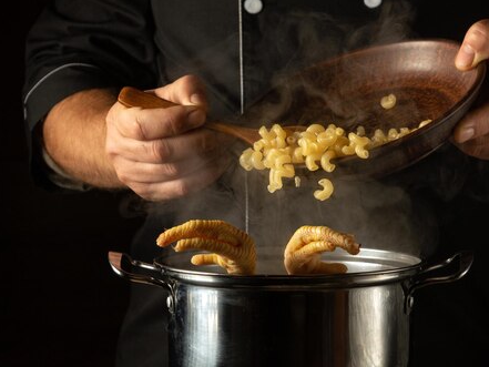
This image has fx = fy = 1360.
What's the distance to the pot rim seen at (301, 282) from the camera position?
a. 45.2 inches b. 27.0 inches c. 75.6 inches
a.
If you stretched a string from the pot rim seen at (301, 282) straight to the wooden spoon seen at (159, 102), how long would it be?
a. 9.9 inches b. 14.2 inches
b.
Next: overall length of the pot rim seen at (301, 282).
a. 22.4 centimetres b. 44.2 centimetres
a.
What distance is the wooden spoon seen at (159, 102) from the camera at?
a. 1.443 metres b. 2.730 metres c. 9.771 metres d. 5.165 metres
a.
